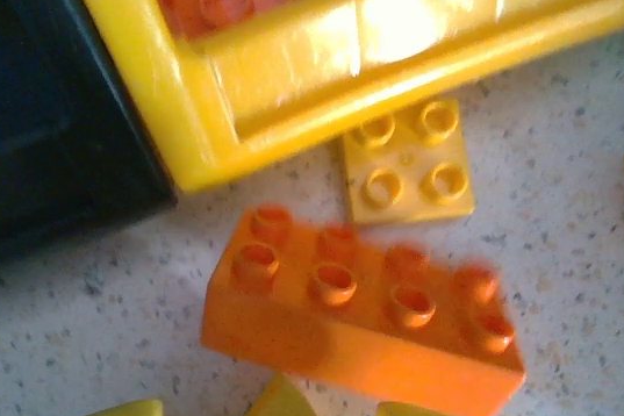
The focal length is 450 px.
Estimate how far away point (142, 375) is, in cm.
12.1
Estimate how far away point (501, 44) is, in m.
0.09
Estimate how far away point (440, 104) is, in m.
0.11
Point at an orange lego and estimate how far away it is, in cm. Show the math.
Pixel: (313, 302)
Endpoints: (215, 270), (521, 357)
Span in pixels = sqrt((521 - 215)**2 + (357 - 270)**2) = 318 px
Actual span ~ 6.4 cm
Depth = focal length * actual span / span in pixels = 450 * 6.4 / 318 = 9.1 cm
